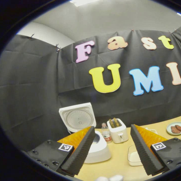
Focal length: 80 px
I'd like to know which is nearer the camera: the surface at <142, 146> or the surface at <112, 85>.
surface at <142, 146>
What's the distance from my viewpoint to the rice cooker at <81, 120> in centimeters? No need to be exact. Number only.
59
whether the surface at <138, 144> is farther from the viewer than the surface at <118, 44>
No.
